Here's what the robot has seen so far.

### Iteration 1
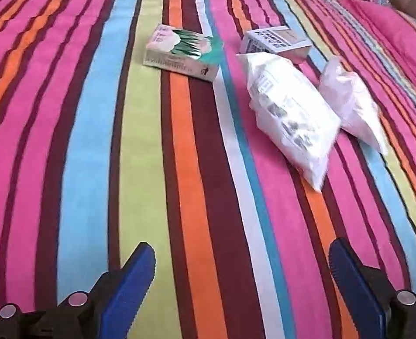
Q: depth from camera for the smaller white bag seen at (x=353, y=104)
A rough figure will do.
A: 23 cm

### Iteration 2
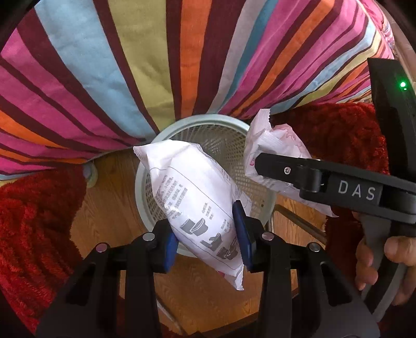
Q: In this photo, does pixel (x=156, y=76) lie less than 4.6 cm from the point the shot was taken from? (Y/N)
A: N
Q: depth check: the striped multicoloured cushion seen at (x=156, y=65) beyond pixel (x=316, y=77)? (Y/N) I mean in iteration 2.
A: N
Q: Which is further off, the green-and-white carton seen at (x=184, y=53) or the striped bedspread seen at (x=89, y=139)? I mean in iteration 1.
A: The green-and-white carton
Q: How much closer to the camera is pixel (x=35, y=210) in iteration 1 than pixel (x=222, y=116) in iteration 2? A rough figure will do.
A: 10 cm
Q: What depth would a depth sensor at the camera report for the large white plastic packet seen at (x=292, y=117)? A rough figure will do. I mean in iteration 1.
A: 18 cm
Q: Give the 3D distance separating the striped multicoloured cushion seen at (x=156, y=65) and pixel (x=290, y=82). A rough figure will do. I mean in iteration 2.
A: 16 cm
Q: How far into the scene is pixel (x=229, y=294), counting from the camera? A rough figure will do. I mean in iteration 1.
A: 14 cm
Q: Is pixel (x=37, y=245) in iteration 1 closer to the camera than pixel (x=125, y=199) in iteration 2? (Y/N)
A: Y
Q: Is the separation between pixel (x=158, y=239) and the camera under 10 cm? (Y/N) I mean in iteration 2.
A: Y
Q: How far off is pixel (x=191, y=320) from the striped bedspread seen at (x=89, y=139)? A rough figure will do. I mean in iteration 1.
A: 13 cm
